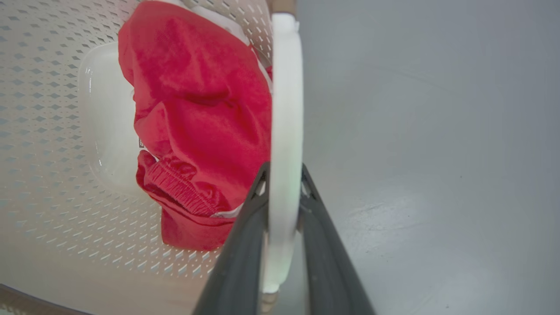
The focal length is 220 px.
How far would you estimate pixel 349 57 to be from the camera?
213 millimetres

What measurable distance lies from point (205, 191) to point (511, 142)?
0.294 metres

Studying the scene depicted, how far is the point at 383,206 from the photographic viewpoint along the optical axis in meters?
0.227

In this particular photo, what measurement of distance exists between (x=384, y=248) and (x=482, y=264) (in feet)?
0.363

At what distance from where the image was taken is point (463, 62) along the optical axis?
0.201 metres

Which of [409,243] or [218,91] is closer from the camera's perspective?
[218,91]

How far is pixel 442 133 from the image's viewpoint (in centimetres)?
20.8

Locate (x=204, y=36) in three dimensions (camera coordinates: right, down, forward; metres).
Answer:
(-0.058, -0.093, 0.168)

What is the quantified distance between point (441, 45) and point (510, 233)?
21.1 cm

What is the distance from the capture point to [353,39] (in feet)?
0.687

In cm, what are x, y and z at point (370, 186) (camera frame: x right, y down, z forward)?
(9.6, 3.3, 22.5)

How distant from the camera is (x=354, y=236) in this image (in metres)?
0.239

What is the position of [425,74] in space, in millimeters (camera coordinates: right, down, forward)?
(143, -78, 206)

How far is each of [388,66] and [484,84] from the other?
3.65 inches

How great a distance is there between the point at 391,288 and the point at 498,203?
146 mm

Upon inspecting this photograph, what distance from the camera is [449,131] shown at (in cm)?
20.7

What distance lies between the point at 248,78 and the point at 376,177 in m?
0.159

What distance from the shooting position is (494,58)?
0.198 meters

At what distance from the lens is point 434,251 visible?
0.230 meters
